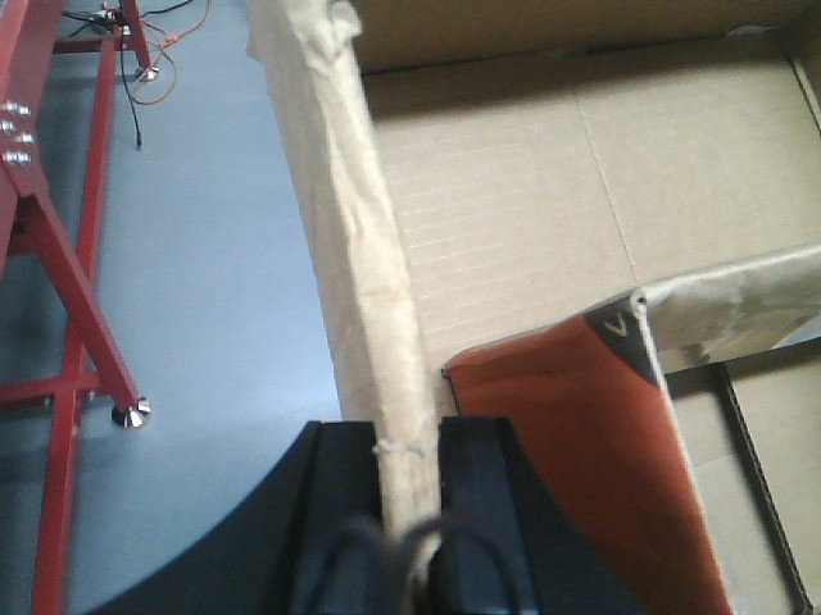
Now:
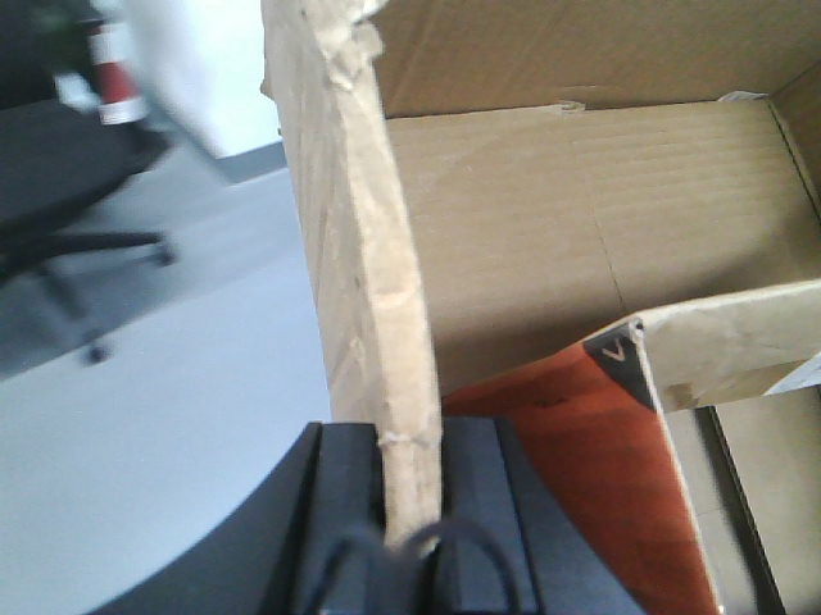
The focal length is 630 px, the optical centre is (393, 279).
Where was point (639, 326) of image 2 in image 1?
[641, 300]
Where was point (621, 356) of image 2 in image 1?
[623, 331]
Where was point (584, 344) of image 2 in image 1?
[586, 315]
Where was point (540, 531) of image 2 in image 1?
on the gripper
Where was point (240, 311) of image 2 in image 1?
[244, 258]
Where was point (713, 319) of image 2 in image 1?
[719, 288]
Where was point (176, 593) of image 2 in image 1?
on the gripper
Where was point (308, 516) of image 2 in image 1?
on the gripper
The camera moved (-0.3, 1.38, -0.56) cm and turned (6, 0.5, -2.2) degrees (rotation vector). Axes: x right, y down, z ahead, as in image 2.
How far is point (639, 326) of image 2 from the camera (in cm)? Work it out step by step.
Match in image 1: (641, 300)
Lens distortion: small
With the camera's turn undone = (641, 300) rotated by (-6, -0.5, 2.2) degrees = (635, 376)
Shift in y = 376 - 326 = 50 px
Pixels from centre = 376 - 279 = 97 px
Depth = (focal length · move down - pixels from centre · move ahead) / shift = (630 · 1.38 - 97 · (-0.56)) / 50 = (869.4 - (-54.32)) / 50 = 923.72 / 50 = 18.5 cm
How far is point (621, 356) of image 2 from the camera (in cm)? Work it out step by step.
Match in image 1: (623, 331)
Lens distortion: small
With the camera's turn undone = (623, 331) rotated by (-6, -0.5, 2.2) degrees = (617, 407)
Shift in y = 407 - 356 = 51 px
Pixels from centre = 407 - 279 = 128 px
Depth = (focal length · move down - pixels from centre · move ahead) / shift = (630 · 1.38 - 128 · (-0.56)) / 51 = (869.4 - (-71.68)) / 51 = 941.08 / 51 = 18.5 cm
